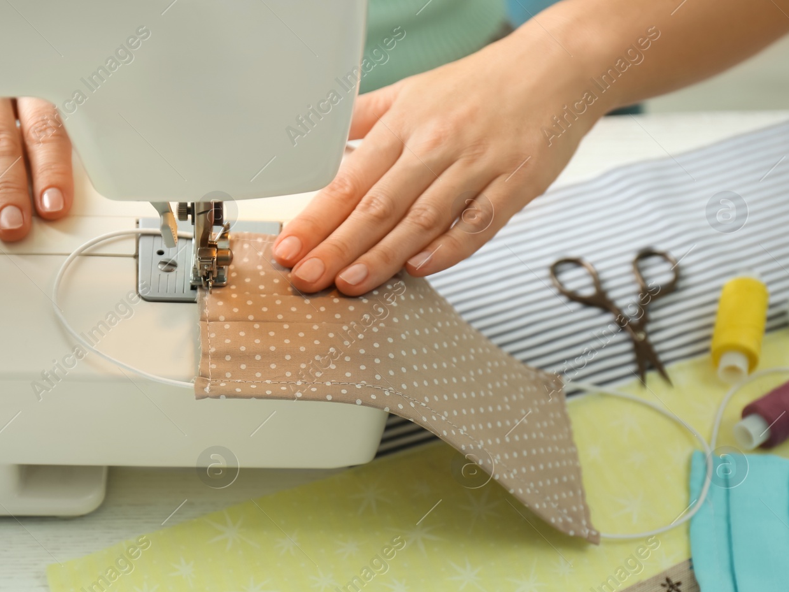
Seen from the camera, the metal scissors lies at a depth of 23.8 inches.
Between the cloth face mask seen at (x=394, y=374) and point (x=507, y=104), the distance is 5.1 inches.
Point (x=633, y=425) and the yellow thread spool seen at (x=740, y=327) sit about 2.6 inches from each other.
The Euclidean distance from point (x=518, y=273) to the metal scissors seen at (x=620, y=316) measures 2.0 inches.
